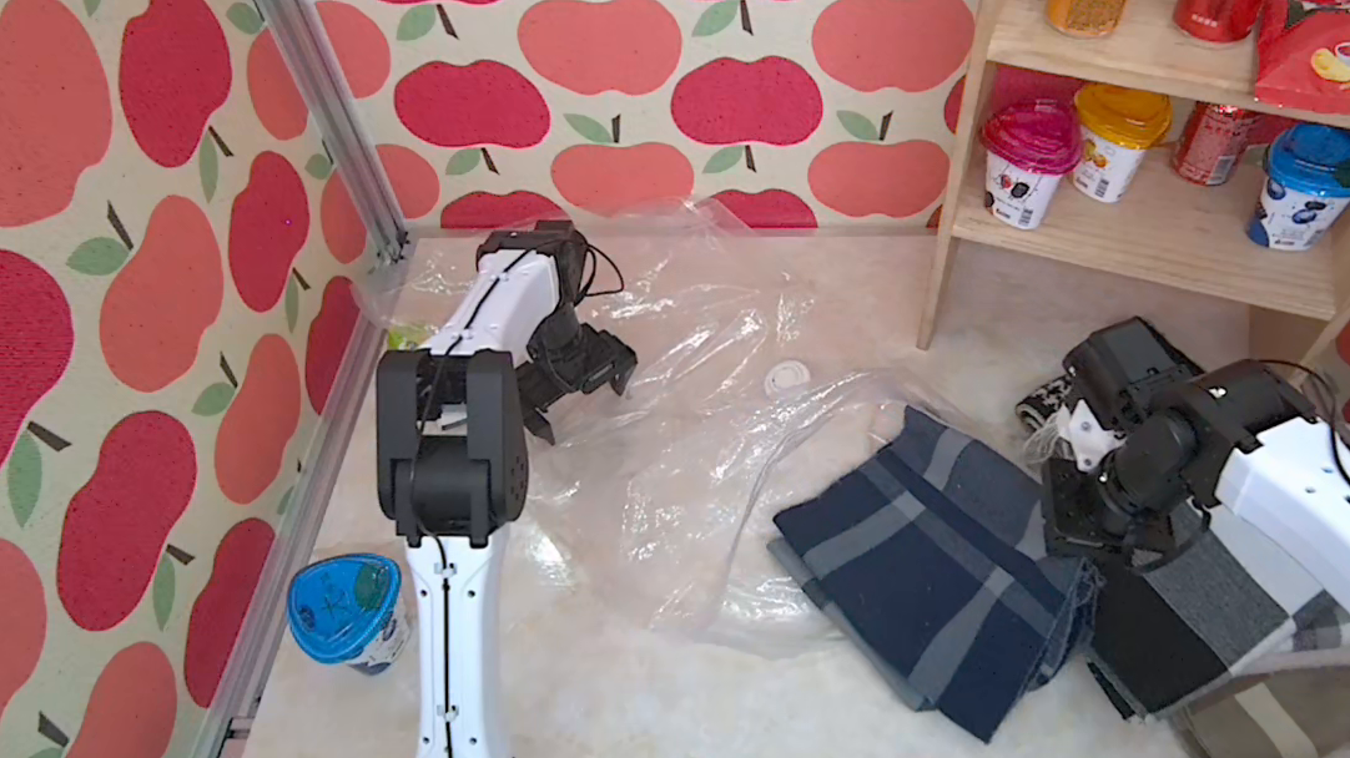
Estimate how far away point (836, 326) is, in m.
1.128
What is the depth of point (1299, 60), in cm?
71.6
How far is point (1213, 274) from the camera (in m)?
0.908
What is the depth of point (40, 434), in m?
0.677
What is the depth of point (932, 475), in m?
0.939
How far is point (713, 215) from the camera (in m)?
1.210
